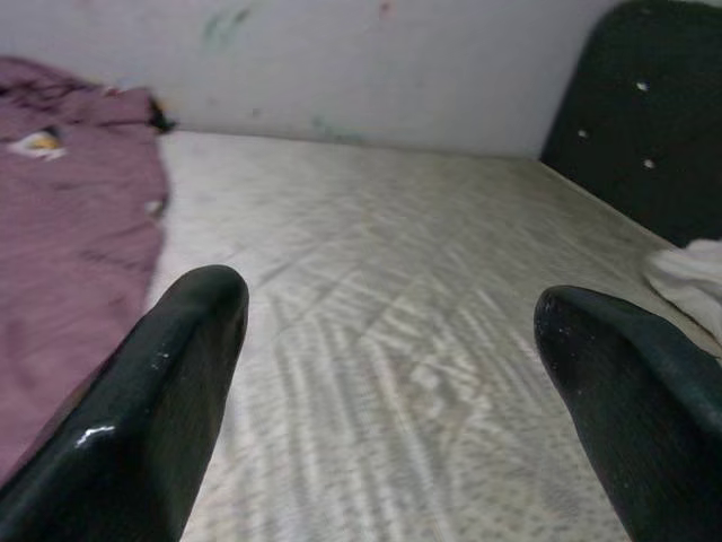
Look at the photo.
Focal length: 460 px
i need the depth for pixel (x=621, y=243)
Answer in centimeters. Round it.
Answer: around 120 cm
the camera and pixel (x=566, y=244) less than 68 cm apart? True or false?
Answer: false
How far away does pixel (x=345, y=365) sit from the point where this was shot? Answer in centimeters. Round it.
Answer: around 63 cm
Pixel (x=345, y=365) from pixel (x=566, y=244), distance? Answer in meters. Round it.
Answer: around 0.75 m
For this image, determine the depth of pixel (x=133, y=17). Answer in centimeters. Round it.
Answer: around 111 cm
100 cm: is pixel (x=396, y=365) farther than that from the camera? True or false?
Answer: false
